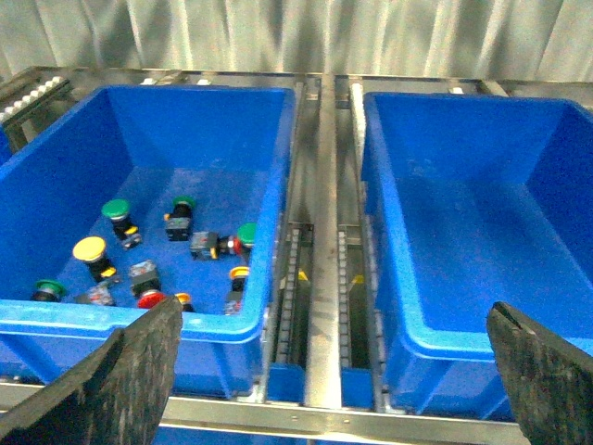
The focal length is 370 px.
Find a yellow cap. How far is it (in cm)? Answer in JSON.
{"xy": [89, 249], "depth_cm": 51.1}
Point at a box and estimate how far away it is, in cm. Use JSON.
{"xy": [480, 181], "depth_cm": 74.0}
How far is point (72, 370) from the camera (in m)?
0.07
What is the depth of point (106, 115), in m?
0.67
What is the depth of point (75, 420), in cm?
6.5
